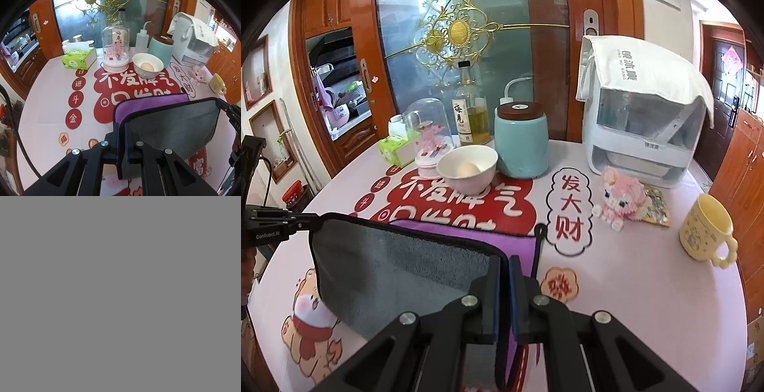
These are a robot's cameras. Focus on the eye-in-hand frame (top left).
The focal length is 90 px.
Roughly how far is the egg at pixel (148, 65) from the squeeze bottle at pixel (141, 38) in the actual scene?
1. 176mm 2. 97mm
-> 1
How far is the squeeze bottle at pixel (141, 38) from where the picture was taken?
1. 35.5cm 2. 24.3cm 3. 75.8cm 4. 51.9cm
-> 1
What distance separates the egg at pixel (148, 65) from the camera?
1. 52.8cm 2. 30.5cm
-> 2
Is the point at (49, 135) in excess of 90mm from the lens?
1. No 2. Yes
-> 2
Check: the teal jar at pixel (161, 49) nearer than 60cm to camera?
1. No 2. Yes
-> 2
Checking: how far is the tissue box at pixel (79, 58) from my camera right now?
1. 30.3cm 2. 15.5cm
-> 1
